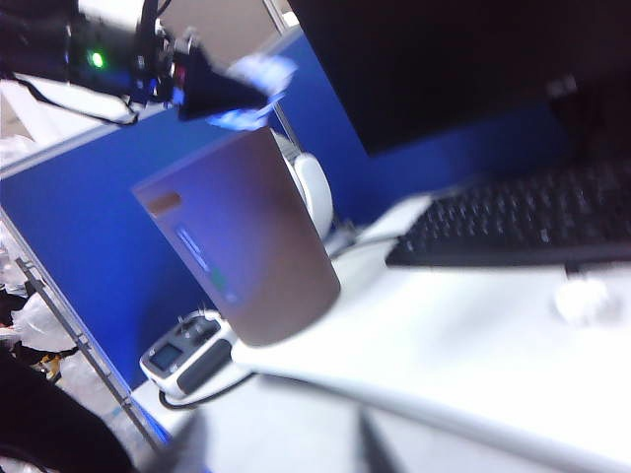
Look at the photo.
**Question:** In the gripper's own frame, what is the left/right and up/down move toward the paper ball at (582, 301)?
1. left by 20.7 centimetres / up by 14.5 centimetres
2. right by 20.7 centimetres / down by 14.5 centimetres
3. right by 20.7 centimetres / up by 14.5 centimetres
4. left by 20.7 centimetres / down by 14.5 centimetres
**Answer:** 2.

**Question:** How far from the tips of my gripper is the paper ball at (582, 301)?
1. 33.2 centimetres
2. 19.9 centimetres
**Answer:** 1.

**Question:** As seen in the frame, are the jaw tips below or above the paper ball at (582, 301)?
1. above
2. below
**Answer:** 2.

